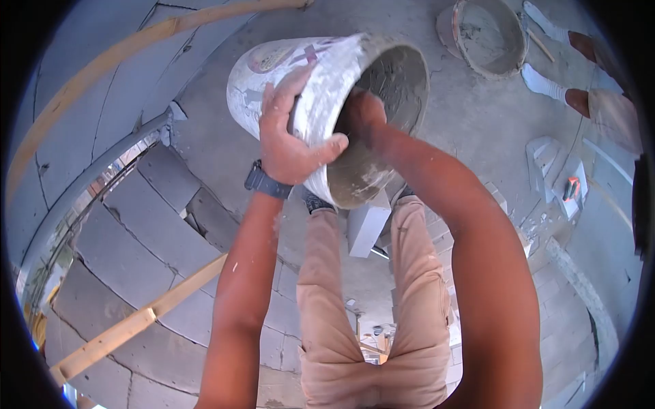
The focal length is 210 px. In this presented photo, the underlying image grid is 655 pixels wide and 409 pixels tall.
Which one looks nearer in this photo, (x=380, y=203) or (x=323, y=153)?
(x=323, y=153)

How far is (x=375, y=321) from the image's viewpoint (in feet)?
5.723

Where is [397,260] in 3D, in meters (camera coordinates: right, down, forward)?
(0.247, 0.185, 0.696)

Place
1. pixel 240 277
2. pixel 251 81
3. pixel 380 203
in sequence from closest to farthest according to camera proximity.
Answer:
pixel 240 277
pixel 251 81
pixel 380 203

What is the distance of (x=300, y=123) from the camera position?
0.239m

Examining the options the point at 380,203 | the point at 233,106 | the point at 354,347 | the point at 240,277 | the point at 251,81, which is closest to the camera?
the point at 240,277

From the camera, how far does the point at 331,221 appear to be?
77.5 centimetres

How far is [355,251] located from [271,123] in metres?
0.610

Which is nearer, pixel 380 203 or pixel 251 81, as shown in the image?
pixel 251 81

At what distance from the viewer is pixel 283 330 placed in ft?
2.898

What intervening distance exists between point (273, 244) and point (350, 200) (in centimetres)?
17.8

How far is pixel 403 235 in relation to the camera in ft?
2.275

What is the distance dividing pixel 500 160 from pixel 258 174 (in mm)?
974

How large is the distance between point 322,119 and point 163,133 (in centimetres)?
80.7

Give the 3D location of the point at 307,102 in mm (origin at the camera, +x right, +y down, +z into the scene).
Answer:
(-23, -124, 224)

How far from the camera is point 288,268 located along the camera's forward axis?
112.2 cm

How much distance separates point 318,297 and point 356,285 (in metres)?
0.837

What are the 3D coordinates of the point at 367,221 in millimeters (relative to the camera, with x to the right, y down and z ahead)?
(128, 43, 653)

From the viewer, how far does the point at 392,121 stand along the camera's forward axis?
45.7 cm

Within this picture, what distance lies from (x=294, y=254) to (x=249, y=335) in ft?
2.945

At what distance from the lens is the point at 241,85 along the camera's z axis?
1.143 ft

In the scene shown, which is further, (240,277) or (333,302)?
(333,302)

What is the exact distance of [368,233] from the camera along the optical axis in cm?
68.9
